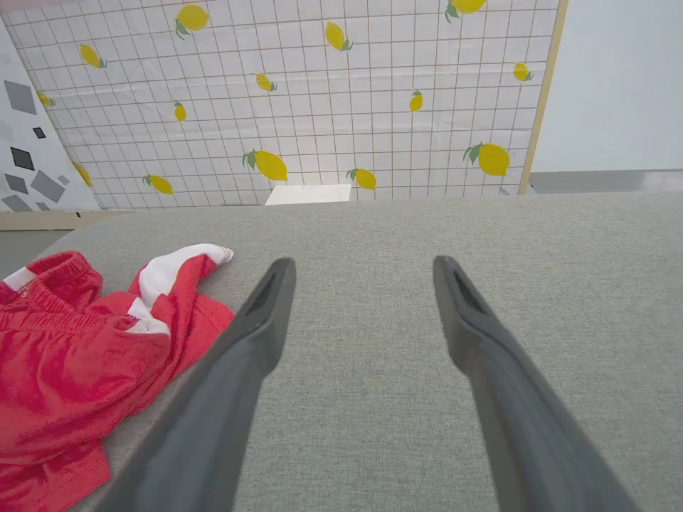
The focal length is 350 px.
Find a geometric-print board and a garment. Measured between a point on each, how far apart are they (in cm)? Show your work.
Geometric-print board: pixel (214, 93), depth ≈ 80.5 cm
Garment: pixel (72, 358), depth ≈ 19.8 cm
Difference across the image ≈ 44.1 cm
Depth difference = 80.5 - 19.8 = 60.7 cm
Distance = √(difference across the image² + depth difference²) = √(44.1² + 60.7²) = 75.0 cm
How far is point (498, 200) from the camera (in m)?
0.410
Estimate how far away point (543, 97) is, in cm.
75.6
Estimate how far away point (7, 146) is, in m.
0.902
